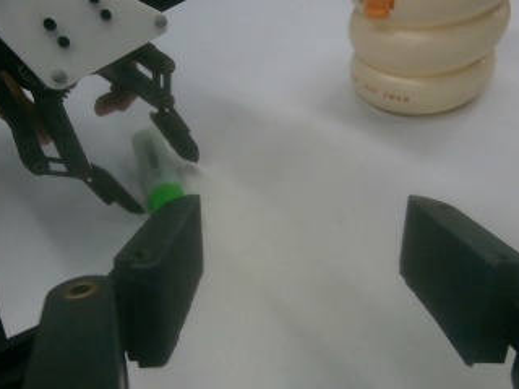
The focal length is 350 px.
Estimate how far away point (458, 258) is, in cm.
7.7
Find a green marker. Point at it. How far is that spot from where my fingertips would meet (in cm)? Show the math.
Where the fingertips would meet: at (298, 215), depth ≈ 11.2 cm
Green marker: at (162, 187), depth ≈ 23.9 cm
Ahead = object depth - fingertip depth = 23.9 - 11.2 = 12.7 cm
Right of the fingertips ≈ -8.2 cm
Down from the fingertips ≈ -1.1 cm
Total distance = √(ahead² + right² + down²) = √(12.7² + (-8.2)² + (-1.1)²) = 15.2 cm
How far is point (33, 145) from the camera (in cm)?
18.7
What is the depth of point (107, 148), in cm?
30.3
